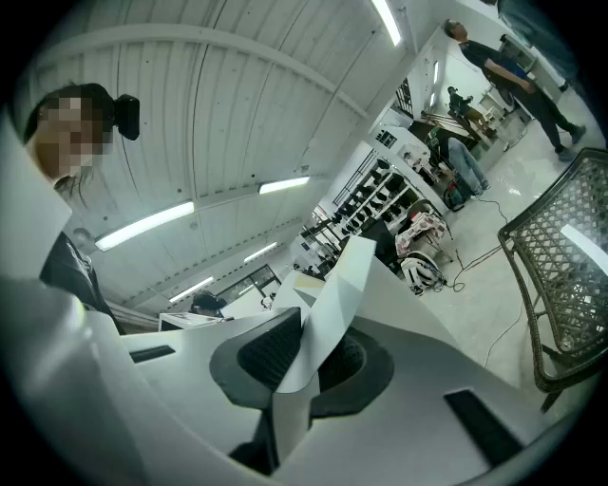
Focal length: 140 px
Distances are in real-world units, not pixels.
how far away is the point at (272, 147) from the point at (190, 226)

Approximately 1.94 meters

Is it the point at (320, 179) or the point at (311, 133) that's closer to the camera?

The point at (311, 133)

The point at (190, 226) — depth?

Approximately 2.10 meters

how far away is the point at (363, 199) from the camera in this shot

Approximately 3.21 meters

